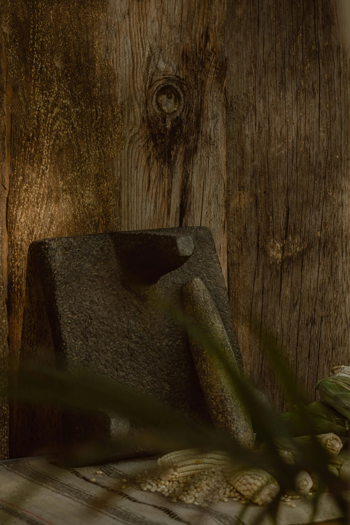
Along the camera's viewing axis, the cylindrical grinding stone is 1011 mm out.
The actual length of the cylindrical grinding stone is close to 260 mm.
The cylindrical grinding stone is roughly 60 mm across.
